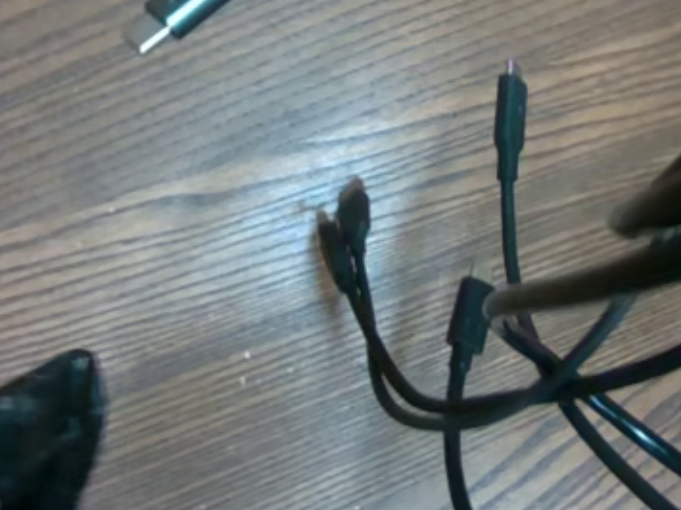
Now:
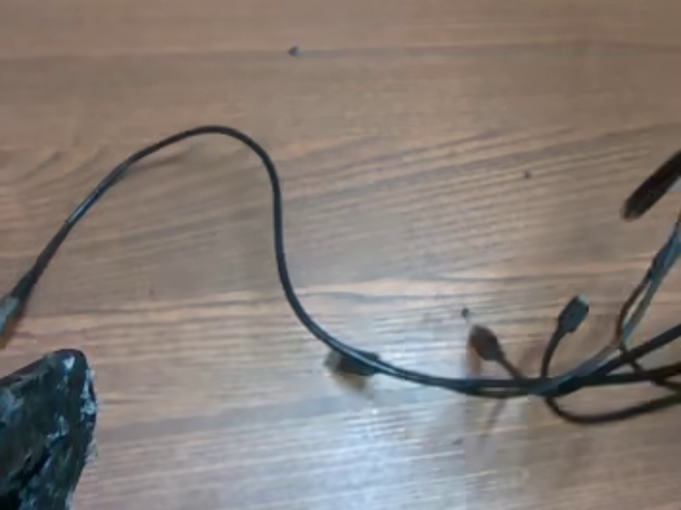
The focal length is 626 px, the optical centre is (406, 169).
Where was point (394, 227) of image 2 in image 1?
[232, 80]
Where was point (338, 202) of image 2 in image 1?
[139, 58]
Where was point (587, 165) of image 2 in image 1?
out of view
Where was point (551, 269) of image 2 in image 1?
[471, 99]
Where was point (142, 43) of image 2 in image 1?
out of view
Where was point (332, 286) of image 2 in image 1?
[153, 191]
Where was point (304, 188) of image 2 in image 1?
[80, 46]
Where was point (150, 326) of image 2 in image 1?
out of view
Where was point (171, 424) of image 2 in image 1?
out of view
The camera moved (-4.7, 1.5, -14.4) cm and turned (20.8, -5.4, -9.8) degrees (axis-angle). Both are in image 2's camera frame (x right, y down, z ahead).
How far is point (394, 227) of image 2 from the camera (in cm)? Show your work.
Match in image 1: (232, 80)
Lens distortion: small
Without the rotation = (232, 80) rotated by (-20.8, 5.4, 9.8) degrees = (291, 285)
Parallax in x = 291 - 394 = -103 px
Pixels from centre = 291 - 406 = -115 px
Depth = (focal length * move right - pixels from centre * move ahead) / parallax = (626 * (-4.7) - (-115) * (-14.4)) / (-103) = (-2942.2 - 1656) / (-103) = -4598.2 / (-103) = 44.6 cm
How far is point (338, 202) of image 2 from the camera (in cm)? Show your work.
Match in image 1: (139, 58)
Lens distortion: small
Without the rotation = (139, 58) rotated by (-20.8, 5.4, 9.8) degrees = (211, 249)
Parallax in x = 211 - 338 = -127 px
Pixels from centre = 211 - 406 = -195 px
Depth = (focal length * move right - pixels from centre * move ahead) / parallax = (626 * (-4.7) - (-195) * (-14.4)) / (-127) = (-2942.2 - 2808) / (-127) = -5750.2 / (-127) = 45.3 cm
